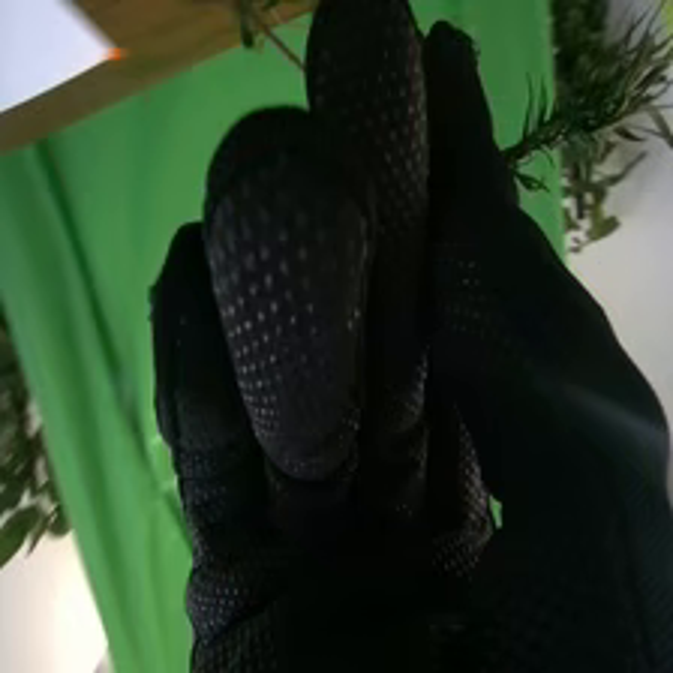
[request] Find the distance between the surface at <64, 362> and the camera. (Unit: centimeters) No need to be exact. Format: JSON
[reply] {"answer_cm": 119}
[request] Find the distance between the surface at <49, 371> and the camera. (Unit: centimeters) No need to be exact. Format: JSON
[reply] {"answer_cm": 118}
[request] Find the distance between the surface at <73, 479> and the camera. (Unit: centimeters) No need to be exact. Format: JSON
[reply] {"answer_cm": 122}
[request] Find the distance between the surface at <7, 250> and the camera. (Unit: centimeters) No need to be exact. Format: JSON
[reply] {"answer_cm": 114}
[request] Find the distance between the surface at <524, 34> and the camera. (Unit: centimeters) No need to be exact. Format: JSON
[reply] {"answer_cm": 111}
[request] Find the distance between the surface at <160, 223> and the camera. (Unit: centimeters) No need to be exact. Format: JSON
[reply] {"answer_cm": 117}
